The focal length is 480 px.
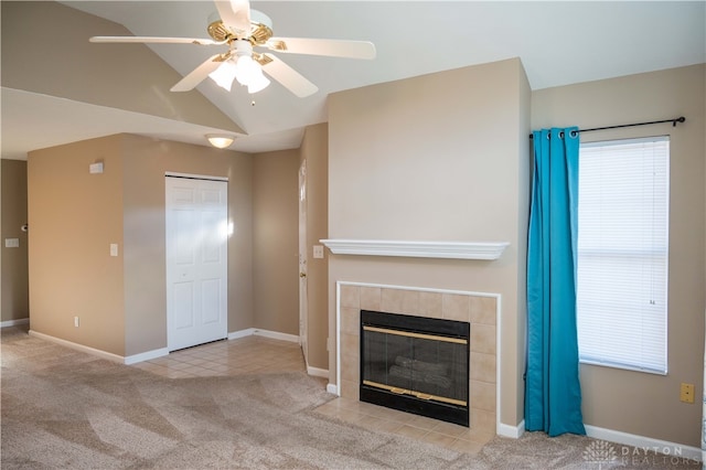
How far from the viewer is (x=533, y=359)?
330 centimetres

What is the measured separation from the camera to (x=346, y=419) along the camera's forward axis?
11.4 feet

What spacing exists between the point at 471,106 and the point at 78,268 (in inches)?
179

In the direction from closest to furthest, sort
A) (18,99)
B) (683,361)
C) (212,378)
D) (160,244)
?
(683,361), (18,99), (212,378), (160,244)

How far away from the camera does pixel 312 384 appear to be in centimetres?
424

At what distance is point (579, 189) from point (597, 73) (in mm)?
753

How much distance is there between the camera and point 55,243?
566 centimetres

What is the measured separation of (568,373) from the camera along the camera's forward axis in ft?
10.6

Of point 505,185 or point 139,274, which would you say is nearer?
point 505,185

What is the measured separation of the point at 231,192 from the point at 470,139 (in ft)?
11.5

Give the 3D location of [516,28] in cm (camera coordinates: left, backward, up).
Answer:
(-99, -293, 125)

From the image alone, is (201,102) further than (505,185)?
Yes

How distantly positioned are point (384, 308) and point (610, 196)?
174 cm

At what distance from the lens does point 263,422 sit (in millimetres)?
3428

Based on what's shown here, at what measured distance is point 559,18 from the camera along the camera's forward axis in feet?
9.21

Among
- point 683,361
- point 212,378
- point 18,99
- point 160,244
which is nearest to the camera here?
point 683,361

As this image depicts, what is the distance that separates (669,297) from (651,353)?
0.38 meters

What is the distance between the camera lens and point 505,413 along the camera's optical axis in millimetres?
3207

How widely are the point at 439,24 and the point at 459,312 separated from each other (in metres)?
1.90

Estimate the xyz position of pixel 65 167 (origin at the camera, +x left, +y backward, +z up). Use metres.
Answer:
(3.25, -5.48, 0.77)

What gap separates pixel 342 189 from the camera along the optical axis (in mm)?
3895

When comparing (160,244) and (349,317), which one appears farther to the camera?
(160,244)

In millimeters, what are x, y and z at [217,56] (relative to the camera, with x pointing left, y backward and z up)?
(619, -2219, 816)
